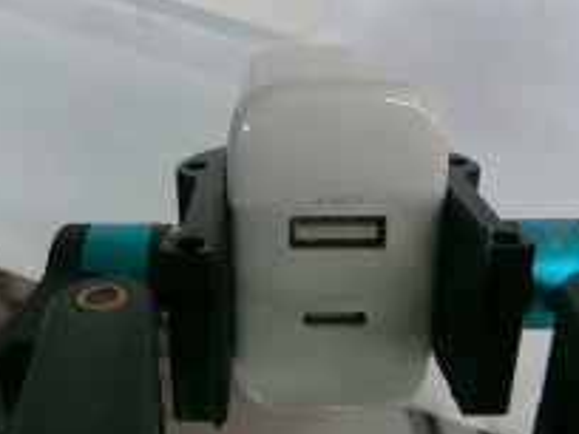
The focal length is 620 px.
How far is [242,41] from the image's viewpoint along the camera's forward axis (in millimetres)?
233

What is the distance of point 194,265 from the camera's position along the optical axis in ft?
0.26

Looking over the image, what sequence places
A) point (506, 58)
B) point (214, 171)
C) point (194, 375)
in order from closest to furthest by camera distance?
point (194, 375)
point (214, 171)
point (506, 58)

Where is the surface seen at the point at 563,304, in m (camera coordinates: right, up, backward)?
(0.032, -0.010, -0.075)

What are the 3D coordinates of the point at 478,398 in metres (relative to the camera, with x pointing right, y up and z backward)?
(0.027, -0.026, -0.091)

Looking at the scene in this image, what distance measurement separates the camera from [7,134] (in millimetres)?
249

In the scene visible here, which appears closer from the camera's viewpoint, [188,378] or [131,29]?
[188,378]

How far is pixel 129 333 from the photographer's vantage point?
67 mm

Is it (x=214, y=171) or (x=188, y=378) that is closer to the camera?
(x=188, y=378)

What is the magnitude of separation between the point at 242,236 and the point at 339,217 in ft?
0.05

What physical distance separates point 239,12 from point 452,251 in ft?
0.45

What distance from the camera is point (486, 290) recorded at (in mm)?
85

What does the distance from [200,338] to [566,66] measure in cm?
19.7

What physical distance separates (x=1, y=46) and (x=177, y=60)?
0.07m

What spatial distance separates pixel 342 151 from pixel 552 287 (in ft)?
0.12

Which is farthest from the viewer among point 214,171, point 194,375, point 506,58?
point 506,58

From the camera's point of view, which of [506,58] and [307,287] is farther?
[506,58]

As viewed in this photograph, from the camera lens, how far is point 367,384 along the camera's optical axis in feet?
0.34

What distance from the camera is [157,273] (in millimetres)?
88

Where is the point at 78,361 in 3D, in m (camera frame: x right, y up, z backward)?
(-0.021, -0.015, -0.062)

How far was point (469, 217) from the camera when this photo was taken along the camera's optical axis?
0.09 m

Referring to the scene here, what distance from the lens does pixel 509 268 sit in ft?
0.27

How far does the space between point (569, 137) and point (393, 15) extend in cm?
8.0
